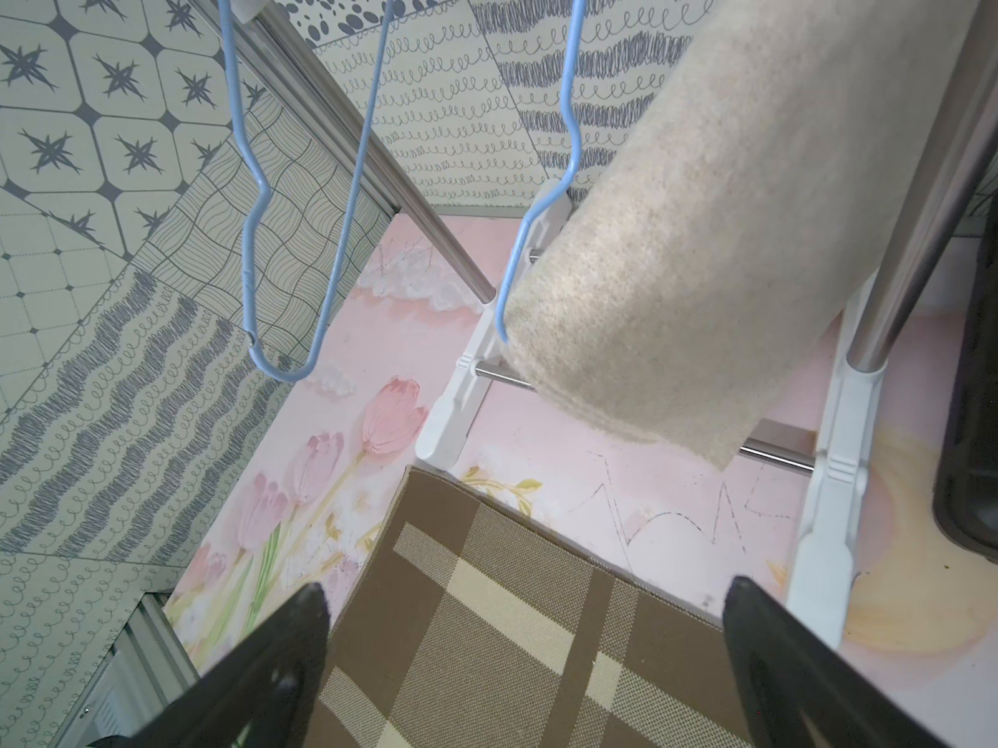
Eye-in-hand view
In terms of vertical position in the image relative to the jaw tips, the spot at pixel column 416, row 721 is further down.
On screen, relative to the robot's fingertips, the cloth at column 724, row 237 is higher.
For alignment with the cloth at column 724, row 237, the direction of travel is right.
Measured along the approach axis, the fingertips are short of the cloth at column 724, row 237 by 112 millimeters.
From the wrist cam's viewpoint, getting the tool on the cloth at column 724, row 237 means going up.
